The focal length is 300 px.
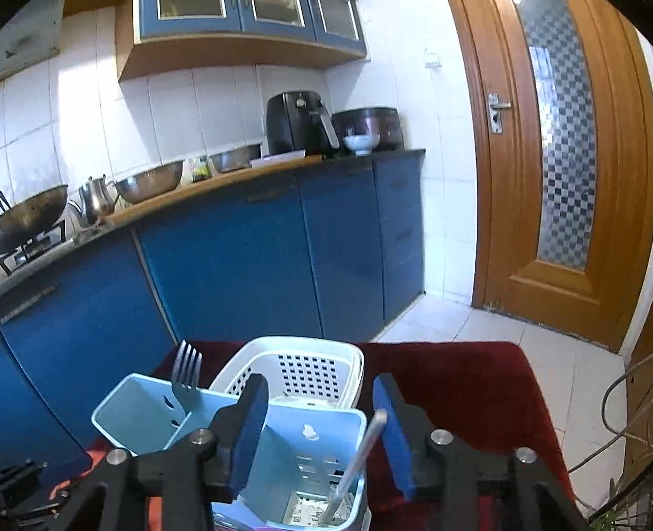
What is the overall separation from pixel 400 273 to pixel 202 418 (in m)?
1.28

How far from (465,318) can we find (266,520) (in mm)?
1458

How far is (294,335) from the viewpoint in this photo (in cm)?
93.9

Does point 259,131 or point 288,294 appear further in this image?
point 259,131

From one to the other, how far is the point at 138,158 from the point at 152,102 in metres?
0.24

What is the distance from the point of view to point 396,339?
1.31 m

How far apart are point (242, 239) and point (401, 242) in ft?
2.69

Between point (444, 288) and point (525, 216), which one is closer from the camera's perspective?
point (525, 216)

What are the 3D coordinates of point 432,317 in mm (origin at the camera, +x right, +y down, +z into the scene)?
(542, 251, 1420)

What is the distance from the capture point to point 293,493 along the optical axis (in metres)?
0.19

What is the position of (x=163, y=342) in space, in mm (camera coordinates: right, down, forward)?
(-390, 173, 615)

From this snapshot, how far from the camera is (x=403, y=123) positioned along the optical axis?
133.8cm

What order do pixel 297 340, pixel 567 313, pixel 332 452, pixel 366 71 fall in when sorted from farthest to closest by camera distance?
1. pixel 366 71
2. pixel 567 313
3. pixel 297 340
4. pixel 332 452

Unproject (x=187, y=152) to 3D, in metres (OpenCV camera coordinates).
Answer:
(-0.552, -0.472, 1.045)

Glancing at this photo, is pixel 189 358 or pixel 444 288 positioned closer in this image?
pixel 189 358

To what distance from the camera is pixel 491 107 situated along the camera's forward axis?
3.298 ft

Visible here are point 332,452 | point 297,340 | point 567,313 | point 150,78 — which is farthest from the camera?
point 567,313

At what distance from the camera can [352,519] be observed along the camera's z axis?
11.0 cm

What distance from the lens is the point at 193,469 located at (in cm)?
5.6

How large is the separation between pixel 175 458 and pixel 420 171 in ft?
4.97

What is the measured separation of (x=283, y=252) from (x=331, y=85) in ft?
3.99

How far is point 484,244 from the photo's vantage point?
4.203 ft

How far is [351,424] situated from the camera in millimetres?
144
